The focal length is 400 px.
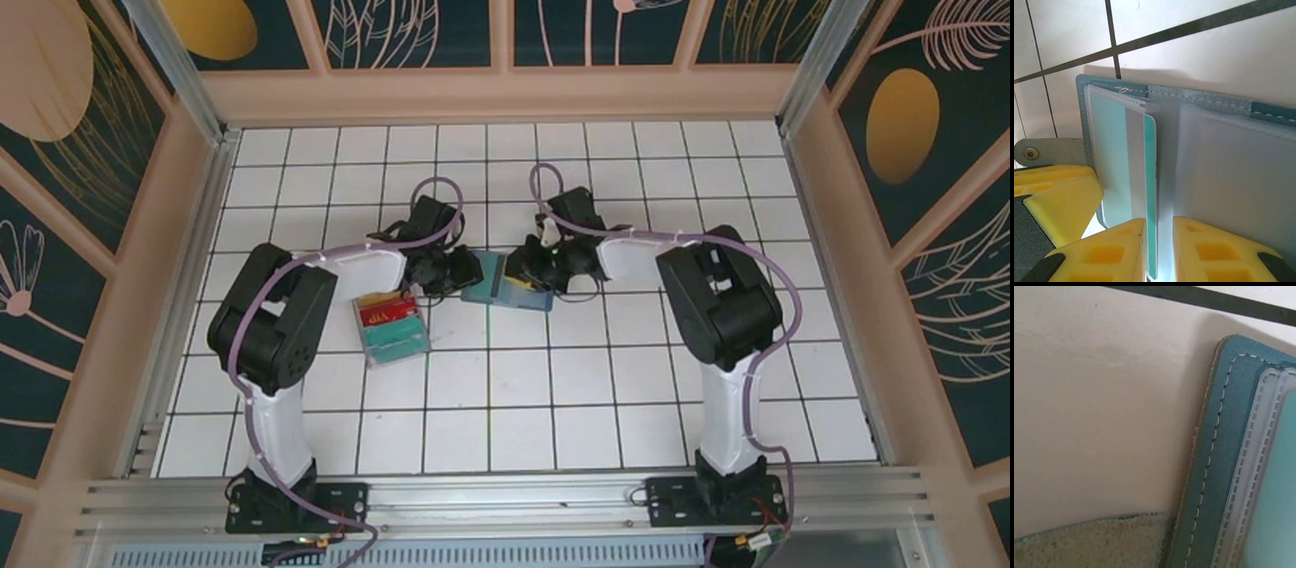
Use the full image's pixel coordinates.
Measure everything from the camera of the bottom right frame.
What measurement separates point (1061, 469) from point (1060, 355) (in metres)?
0.022

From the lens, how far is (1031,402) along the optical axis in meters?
0.080

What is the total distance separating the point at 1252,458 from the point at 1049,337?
4.8cm

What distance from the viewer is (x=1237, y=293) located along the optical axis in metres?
0.092

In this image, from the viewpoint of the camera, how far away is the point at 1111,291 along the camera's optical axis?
8.3 centimetres

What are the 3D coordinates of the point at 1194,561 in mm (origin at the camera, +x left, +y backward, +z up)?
(-9, -87, -30)

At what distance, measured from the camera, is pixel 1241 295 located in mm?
92

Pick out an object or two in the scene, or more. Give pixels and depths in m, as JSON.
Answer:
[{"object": "card holder", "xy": [1226, 466], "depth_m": 0.088}]

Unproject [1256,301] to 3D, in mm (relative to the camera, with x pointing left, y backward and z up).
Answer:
(-24, -94, 29)

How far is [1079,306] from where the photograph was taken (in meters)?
0.082

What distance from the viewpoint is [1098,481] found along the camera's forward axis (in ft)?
0.278

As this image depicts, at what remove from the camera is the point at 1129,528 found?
0.086 m

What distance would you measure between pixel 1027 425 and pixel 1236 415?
0.042 metres

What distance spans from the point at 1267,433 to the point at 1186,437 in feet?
0.061

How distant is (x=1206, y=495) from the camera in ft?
0.283
